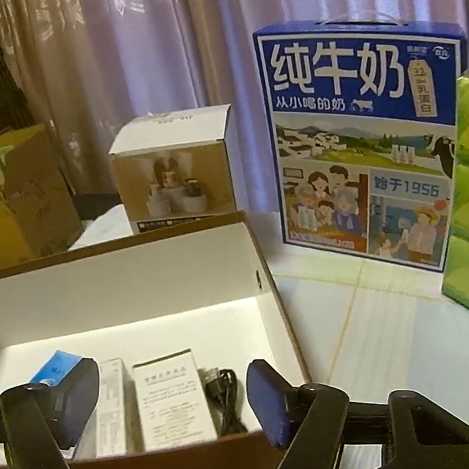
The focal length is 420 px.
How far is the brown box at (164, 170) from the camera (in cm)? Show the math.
Actual size ≈ 13.0 cm
Edges: (114, 178), (228, 161)
Size in pixels = √((228 - 114)² + (178 - 161)²) = 115 px
Distance = focal length × actual size / size in pixels = 420 × 13.0 / 115 = 47.5 cm
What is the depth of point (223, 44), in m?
1.208
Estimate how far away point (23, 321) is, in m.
0.483
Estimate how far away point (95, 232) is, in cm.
68.6
